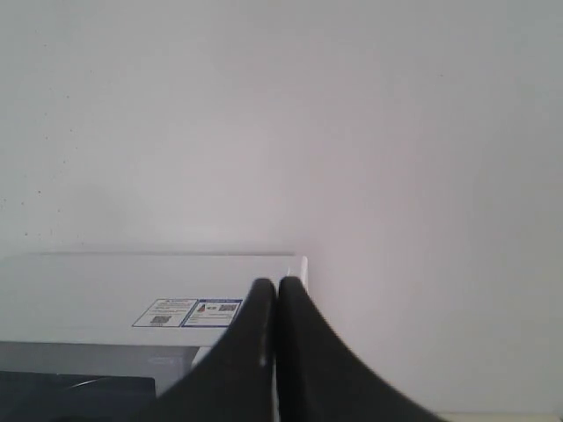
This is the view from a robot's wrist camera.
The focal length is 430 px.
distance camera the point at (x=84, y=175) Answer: Maybe 0.637 metres.
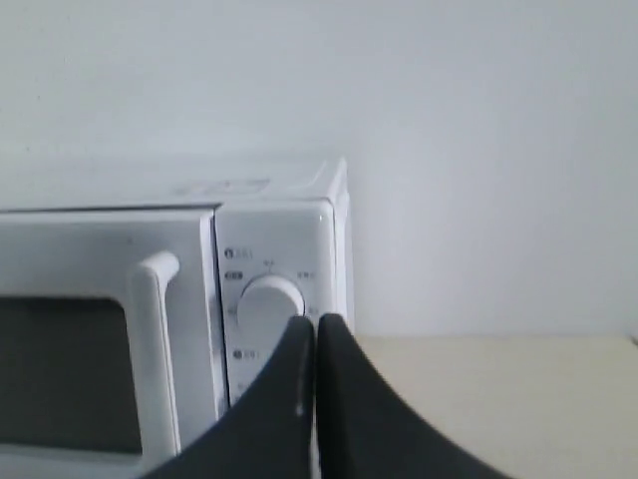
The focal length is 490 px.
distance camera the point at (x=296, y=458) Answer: Maybe 0.063 metres.
